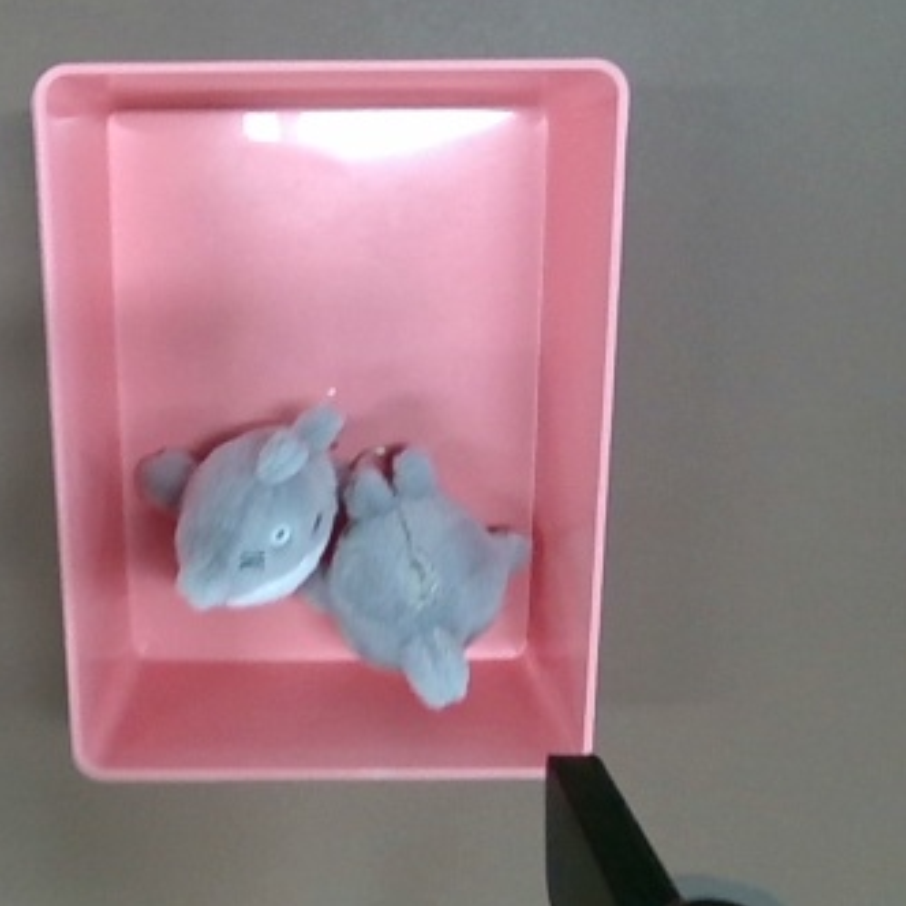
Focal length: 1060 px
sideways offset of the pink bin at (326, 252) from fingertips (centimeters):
2.6 right
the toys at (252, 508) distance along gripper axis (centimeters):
31.7
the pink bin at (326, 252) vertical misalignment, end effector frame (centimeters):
8.6 up
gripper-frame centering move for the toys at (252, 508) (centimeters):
0.9 left, 3.0 down
